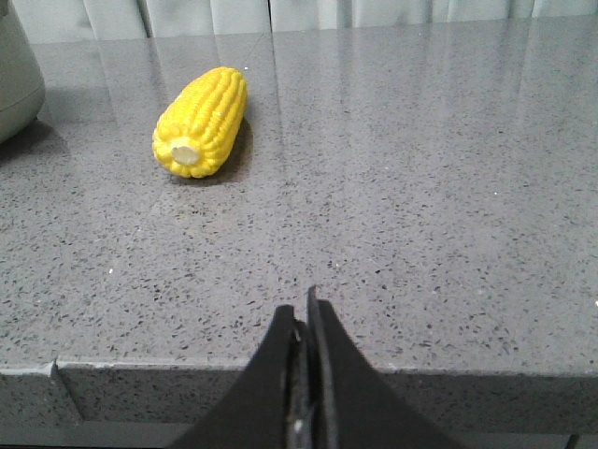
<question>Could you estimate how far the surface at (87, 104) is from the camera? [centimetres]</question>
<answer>47.9 centimeters</answer>
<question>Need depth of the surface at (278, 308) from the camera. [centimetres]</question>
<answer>11.3 centimeters</answer>
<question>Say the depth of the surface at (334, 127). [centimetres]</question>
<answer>38.4 centimeters</answer>
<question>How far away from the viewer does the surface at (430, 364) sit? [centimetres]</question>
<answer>17.8 centimeters</answer>
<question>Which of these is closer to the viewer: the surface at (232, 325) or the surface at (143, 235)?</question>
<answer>the surface at (232, 325)</answer>
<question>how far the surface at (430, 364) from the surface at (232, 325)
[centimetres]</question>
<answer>8.4 centimeters</answer>
